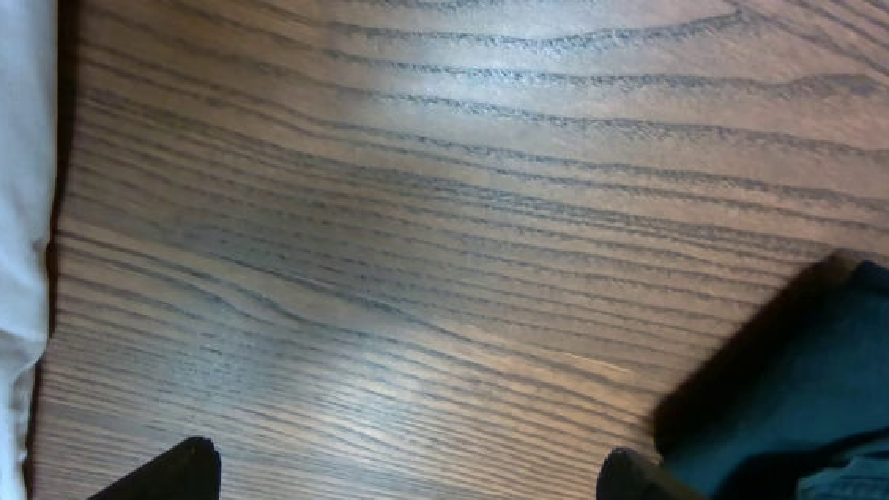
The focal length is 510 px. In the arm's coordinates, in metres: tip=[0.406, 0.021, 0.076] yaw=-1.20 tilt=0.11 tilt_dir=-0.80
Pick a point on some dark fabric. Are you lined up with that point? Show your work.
Dark fabric: pixel (801, 459)
Spot straight below the gripper: (385, 285)
Offset right in the picture: about 0.152 m
Offset up in the picture: about -0.064 m
Picture right, in the arm's axes = (cos(yaw), sin(yaw)) = (cos(-1.20), sin(-1.20)) = (0.362, -0.932)
Picture up, in the arm's axes = (-sin(yaw), cos(yaw)) = (0.932, 0.362)
Move = offset right * picture right + offset up * picture up = 0.152 * (0.362, -0.932) + (-0.064) * (0.932, 0.362) = (-0.005, -0.165) m
New position = tip + move = (0.406, 0.021) + (-0.005, -0.165) = (0.401, -0.144) m
Distance to move = sqrt((-0.005)^2 + (-0.165)^2) = 0.165 m
Lined up (within 0.02 m)? 0.165 >= 0.02, so no
